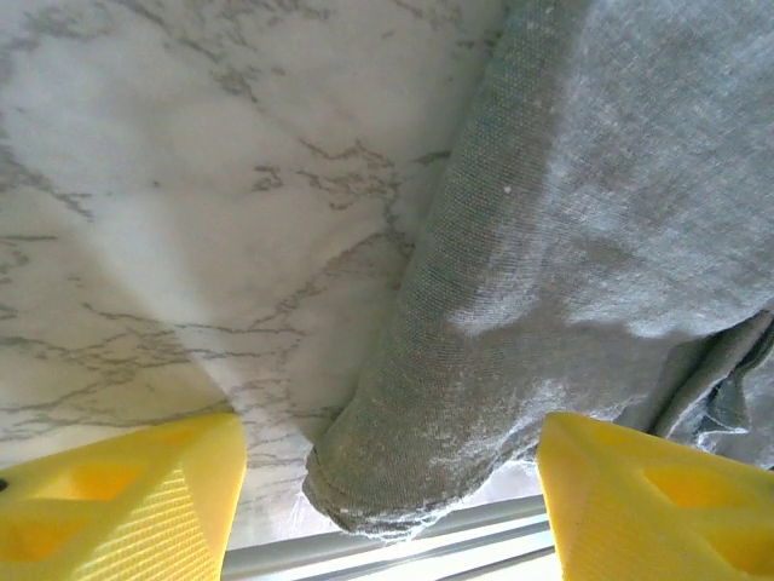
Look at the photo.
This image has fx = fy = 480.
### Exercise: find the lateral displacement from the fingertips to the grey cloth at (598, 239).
right: 3.7 centimeters

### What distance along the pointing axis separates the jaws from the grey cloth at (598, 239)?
0.9 centimeters

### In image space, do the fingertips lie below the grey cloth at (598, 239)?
yes

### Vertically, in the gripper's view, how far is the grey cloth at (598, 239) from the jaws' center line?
up: 3.9 centimeters

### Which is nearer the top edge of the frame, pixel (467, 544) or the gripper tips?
the gripper tips

